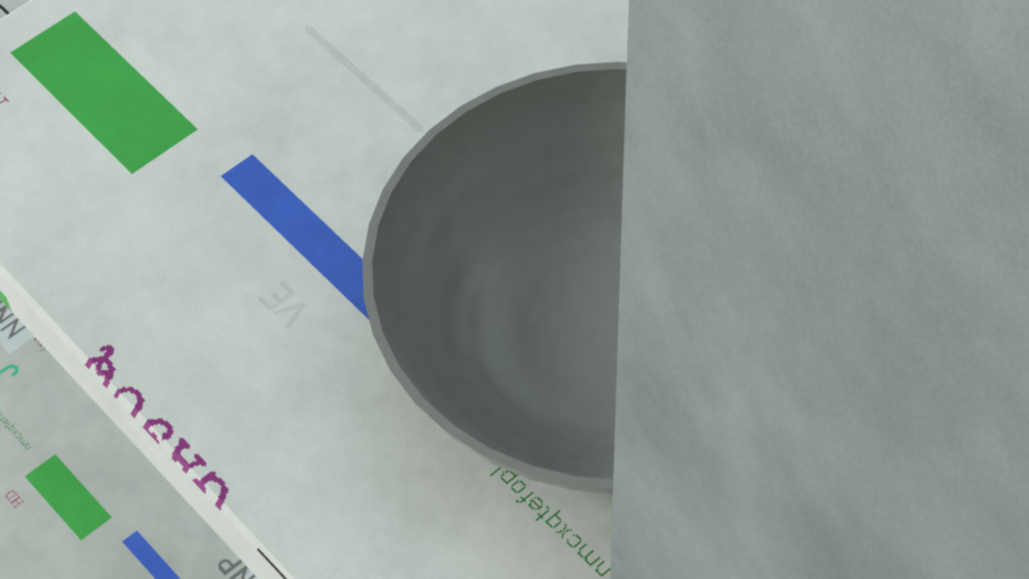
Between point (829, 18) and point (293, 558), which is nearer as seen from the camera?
point (829, 18)

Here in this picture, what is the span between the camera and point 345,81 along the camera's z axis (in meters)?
0.76

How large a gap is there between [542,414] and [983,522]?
30.4 centimetres

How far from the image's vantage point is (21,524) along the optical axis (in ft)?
4.41

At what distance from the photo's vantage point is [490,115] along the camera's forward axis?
70.7cm

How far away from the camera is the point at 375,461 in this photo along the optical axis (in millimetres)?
676

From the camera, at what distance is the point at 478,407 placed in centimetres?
67.2

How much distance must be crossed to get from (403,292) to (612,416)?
0.08 meters

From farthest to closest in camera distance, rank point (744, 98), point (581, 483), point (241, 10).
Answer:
point (241, 10), point (581, 483), point (744, 98)

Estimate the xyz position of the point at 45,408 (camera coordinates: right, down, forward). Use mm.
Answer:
(-297, 76, 1390)

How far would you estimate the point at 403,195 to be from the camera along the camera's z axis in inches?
27.17

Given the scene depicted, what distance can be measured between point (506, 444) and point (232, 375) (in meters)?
0.10

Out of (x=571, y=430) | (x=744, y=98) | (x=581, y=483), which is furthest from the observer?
(x=571, y=430)

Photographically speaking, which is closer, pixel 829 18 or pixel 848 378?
pixel 829 18

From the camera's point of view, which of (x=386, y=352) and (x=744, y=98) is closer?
(x=744, y=98)

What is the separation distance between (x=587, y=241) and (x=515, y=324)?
0.04 m

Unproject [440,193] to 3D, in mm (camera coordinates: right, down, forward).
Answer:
(-24, -31, 703)

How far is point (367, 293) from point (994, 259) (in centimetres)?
34.8

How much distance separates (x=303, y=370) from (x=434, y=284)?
0.05 m

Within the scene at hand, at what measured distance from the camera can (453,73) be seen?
2.494 feet

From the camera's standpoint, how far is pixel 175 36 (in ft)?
2.53

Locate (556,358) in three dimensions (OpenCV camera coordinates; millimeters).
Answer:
(13, 22, 691)

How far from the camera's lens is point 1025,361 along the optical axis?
34.3cm
